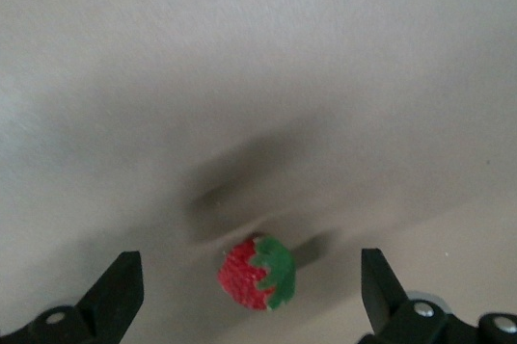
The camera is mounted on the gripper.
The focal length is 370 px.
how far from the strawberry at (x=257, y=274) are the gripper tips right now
Approximately 0.3 inches.
